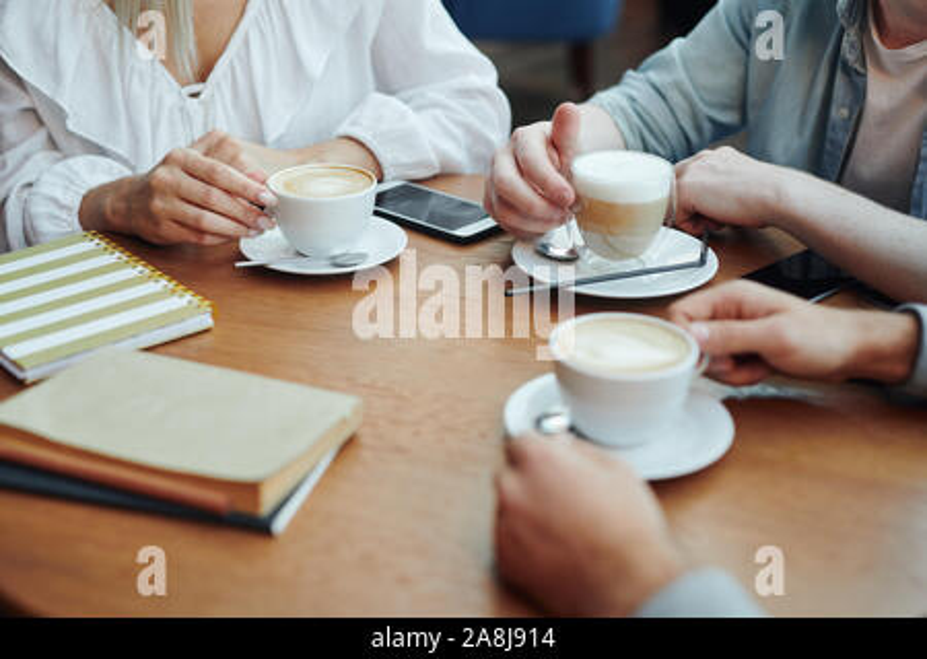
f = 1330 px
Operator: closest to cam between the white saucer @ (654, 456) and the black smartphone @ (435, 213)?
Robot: the white saucer
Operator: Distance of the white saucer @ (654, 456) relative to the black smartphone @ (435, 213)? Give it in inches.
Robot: 18.7 inches
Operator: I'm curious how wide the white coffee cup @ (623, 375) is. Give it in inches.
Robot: 3.5 inches
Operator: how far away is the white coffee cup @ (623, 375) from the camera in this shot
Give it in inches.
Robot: 33.7 inches
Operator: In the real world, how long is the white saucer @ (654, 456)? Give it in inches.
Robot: 6.2 inches
